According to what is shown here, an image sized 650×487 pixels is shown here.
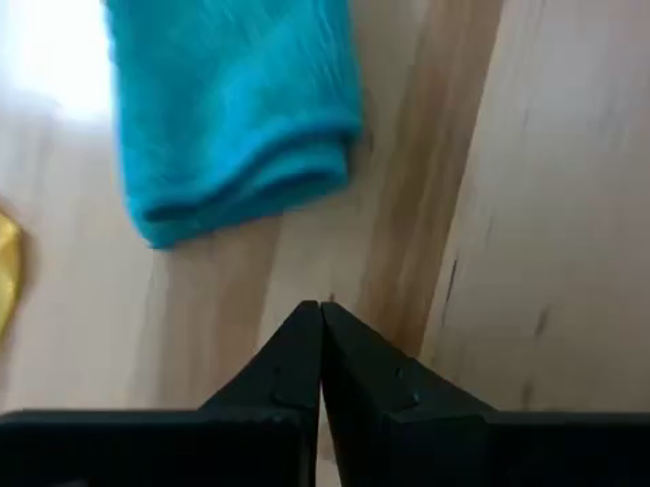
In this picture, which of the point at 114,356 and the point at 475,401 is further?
the point at 114,356

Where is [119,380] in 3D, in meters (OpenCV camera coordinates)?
(-0.074, 0.050, 0.151)

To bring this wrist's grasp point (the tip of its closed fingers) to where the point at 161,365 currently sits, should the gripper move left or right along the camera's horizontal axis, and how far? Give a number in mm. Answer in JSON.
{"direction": "left", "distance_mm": 56}

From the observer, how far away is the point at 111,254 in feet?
0.505

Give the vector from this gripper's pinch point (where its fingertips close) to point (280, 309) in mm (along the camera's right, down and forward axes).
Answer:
(-13, -1, 20)

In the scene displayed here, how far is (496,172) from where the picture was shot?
11.6cm

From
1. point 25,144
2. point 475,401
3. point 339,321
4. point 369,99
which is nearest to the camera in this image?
point 475,401

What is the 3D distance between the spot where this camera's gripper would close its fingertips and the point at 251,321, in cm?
3.2

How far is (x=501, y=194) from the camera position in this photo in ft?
0.384

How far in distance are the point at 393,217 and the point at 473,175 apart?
2.3 centimetres

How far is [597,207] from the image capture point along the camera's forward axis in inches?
4.37

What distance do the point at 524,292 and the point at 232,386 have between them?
3.30 inches

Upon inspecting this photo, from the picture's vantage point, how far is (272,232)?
5.13 inches

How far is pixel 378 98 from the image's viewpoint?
0.120 meters

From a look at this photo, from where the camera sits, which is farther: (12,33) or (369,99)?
(12,33)

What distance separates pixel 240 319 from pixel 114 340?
5.5 centimetres

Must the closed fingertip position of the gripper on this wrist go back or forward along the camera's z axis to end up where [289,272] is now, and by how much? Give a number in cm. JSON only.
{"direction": "forward", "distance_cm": 2.0}

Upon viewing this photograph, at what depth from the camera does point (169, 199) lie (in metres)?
0.121

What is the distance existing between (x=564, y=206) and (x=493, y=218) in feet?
0.053

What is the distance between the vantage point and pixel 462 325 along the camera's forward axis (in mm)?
120

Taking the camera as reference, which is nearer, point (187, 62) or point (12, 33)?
point (187, 62)

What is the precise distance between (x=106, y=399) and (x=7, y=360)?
0.059 m

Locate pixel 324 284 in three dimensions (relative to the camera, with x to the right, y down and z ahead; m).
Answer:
(-0.001, 0.012, 0.130)

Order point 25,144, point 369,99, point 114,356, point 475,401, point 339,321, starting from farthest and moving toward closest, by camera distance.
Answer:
1. point 25,144
2. point 114,356
3. point 369,99
4. point 339,321
5. point 475,401

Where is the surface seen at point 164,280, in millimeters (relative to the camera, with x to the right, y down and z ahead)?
(-55, 13, 144)

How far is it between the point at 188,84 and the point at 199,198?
0.110ft

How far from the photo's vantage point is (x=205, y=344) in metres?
0.137
